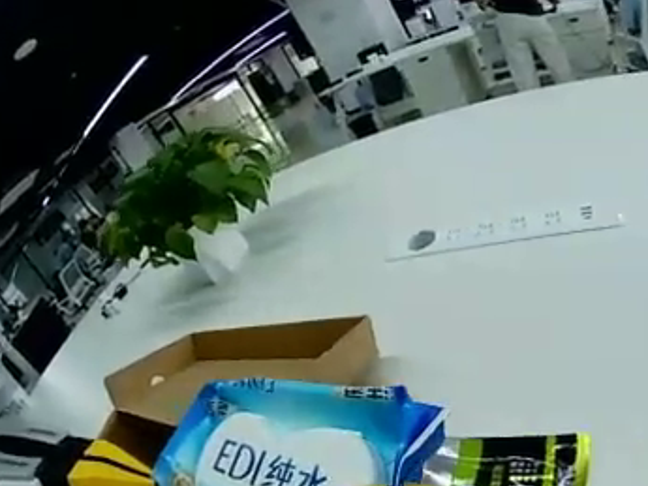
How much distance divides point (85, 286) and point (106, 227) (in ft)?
16.570

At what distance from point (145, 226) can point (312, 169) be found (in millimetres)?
532

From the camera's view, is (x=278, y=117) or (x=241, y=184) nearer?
(x=241, y=184)

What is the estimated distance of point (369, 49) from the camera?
4.444m

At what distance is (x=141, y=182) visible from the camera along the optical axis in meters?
0.641

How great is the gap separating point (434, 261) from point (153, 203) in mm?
492

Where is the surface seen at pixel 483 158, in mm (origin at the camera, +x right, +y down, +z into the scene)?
(257, -148, 611)

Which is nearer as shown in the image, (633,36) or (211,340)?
(211,340)

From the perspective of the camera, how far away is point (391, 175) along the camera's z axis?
2.440ft

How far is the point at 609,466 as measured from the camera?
0.169 meters

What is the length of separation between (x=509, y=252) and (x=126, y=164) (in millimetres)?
7169

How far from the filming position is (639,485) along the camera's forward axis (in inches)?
5.73

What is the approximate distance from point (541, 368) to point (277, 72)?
252.38 inches

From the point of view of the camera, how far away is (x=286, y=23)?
548.2 cm

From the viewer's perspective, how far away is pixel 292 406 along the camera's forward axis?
0.532ft

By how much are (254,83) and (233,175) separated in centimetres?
603.0

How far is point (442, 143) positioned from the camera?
75.7cm

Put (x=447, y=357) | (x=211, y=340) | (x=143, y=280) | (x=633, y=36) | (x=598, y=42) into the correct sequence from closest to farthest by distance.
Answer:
1. (x=447, y=357)
2. (x=211, y=340)
3. (x=143, y=280)
4. (x=633, y=36)
5. (x=598, y=42)

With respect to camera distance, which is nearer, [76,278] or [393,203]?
[393,203]

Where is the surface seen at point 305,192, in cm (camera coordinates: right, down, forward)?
(-4.6, -12.2, 94.4)

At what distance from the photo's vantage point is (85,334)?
1261 millimetres

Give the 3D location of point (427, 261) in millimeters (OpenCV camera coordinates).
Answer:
(122, 21, 458)

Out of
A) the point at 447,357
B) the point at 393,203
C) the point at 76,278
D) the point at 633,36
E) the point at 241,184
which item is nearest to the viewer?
the point at 447,357
